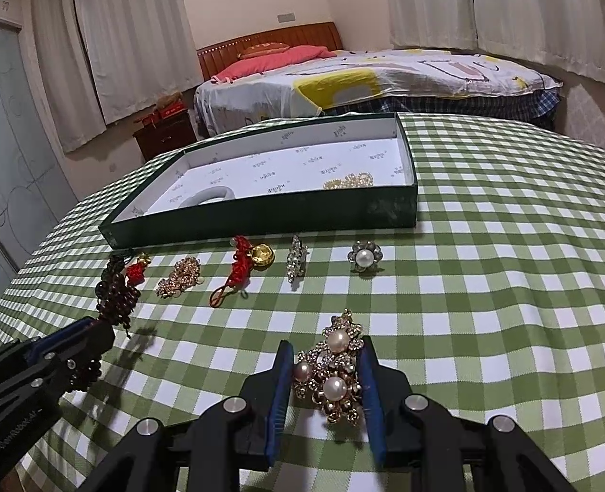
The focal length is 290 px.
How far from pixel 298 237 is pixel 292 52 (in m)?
2.318

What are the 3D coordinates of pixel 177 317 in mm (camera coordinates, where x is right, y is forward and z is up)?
(-88, 186, -47)

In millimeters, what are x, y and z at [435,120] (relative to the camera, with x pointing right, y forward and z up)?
(196, 385, 196)

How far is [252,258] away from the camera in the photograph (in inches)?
8.12

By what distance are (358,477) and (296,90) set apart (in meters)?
0.665

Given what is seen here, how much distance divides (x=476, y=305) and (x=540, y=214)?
0.419 feet

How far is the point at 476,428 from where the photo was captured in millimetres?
59

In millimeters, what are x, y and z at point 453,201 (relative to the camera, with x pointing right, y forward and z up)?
(126, 221, 40)

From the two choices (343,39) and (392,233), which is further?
(343,39)

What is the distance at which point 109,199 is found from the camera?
495 millimetres

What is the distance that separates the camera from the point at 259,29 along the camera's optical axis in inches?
84.30

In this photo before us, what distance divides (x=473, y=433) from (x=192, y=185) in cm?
39.8

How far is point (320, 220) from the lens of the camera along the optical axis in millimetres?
217

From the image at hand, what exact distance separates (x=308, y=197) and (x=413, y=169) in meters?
0.081

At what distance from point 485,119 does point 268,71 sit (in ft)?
5.531

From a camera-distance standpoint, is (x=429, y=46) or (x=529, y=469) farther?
(x=429, y=46)

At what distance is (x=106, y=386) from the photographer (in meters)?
0.149

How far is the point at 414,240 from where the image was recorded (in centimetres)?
19.3

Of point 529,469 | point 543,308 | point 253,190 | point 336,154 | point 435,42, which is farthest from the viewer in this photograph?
point 435,42

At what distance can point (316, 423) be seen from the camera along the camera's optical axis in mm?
112

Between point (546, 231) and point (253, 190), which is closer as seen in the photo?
point (546, 231)

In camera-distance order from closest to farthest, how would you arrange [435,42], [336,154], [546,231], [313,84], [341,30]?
[546,231] < [336,154] < [313,84] < [435,42] < [341,30]

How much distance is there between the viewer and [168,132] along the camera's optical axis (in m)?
1.979
